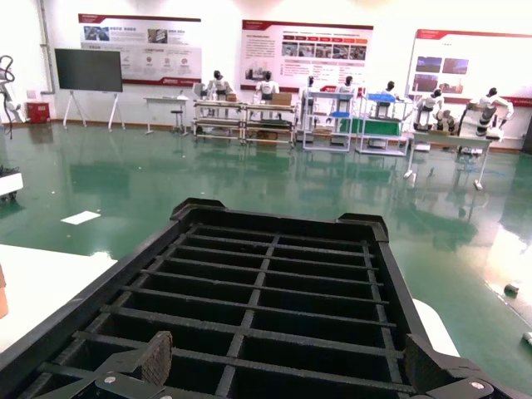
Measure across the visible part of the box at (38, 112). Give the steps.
Real size ≈ 40.4 cm
Edges: (38, 102), (38, 123)
Apparent size = 123 - 102 = 21 px
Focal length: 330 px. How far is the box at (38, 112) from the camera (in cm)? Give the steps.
Distance from the camera = focal length · real size / apparent size = 330 · 40.4 / 21 = 634.9 cm
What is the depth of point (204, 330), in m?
0.316
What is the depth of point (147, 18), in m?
6.184
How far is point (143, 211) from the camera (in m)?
2.846
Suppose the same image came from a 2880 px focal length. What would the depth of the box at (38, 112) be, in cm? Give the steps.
Distance from the camera = focal length · real size / apparent size = 2880 · 40.4 / 21 = 5540.6 cm
